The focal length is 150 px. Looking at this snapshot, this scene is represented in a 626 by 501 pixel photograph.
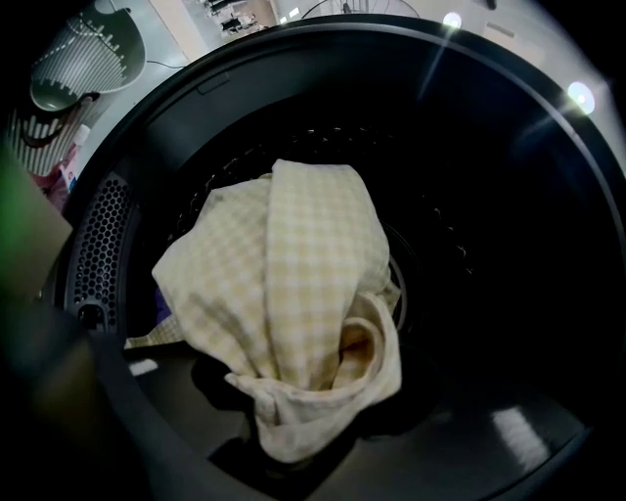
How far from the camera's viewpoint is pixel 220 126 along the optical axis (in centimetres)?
18.4

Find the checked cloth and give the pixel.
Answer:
(292, 293)
